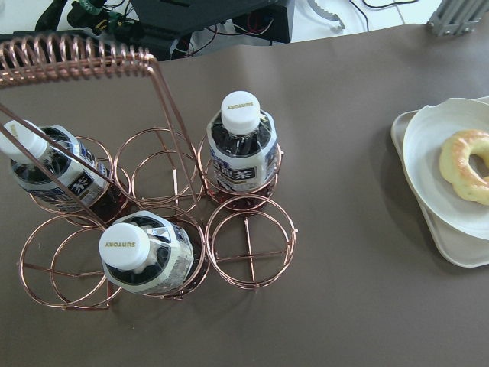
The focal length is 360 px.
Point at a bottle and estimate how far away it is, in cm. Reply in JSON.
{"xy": [147, 251], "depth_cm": 25.0}
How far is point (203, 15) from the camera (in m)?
0.551
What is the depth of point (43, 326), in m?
0.422
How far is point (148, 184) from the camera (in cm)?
48.6
